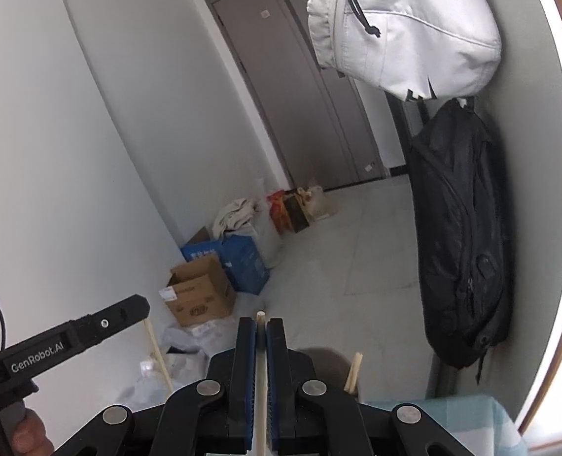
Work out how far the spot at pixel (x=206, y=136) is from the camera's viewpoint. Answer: Roughly 188 cm.
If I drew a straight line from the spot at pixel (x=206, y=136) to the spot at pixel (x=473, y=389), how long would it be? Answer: Roughly 192 cm in a straight line.
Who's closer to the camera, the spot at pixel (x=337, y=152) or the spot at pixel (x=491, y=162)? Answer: The spot at pixel (x=491, y=162) is in front.
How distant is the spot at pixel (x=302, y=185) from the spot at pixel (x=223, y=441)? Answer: 269 cm
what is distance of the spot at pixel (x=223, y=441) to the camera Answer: Roughly 6 cm.
